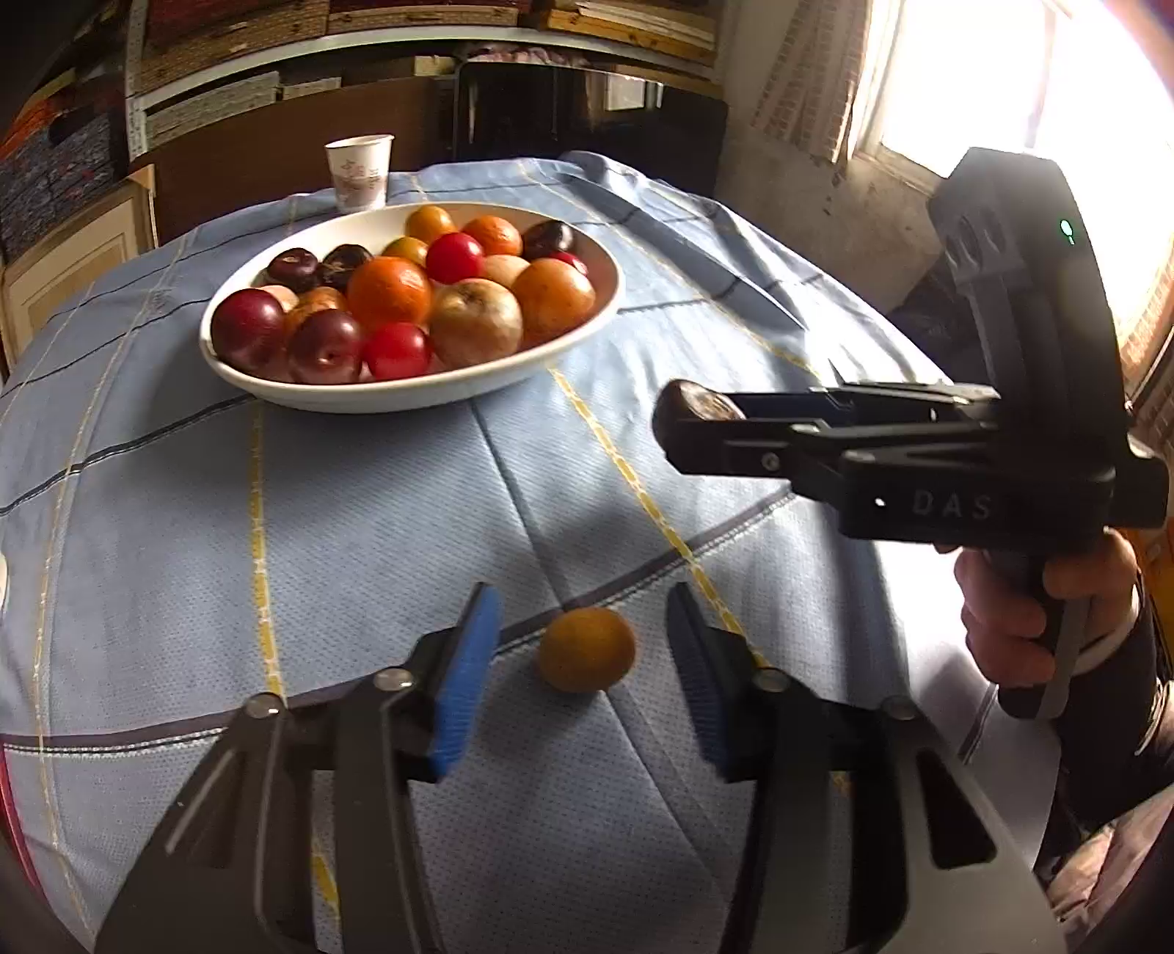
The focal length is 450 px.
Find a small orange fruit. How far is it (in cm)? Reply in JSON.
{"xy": [588, 647], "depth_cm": 12.0}
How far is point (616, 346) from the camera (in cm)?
25.8
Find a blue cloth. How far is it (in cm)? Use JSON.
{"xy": [202, 544], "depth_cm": 13.7}
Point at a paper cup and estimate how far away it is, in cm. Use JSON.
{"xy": [360, 160], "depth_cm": 32.5}
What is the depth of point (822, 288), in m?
0.370
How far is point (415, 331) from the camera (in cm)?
18.2
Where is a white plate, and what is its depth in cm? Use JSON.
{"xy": [376, 227], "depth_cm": 28.8}
